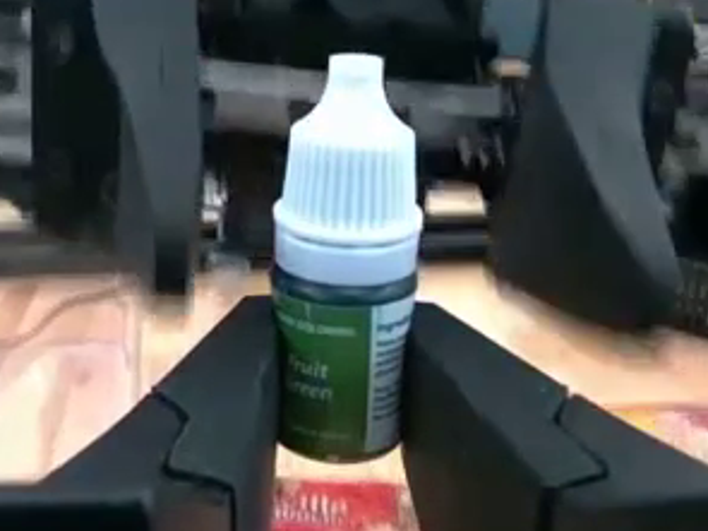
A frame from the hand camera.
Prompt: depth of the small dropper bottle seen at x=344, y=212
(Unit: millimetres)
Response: 91 millimetres, roughly.

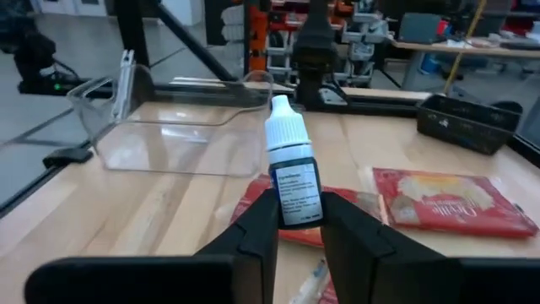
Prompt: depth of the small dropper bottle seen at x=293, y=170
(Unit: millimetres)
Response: 99 millimetres, roughly.

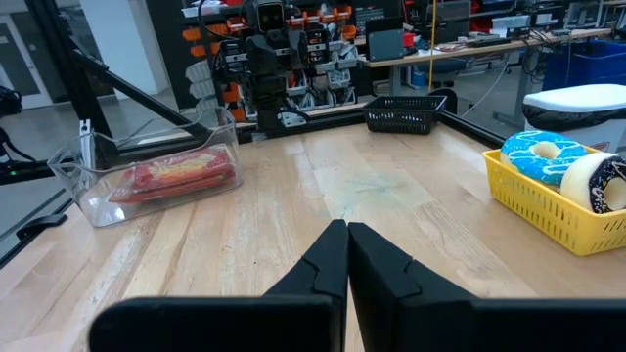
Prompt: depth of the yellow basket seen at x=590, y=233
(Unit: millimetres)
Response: 273 millimetres, roughly.

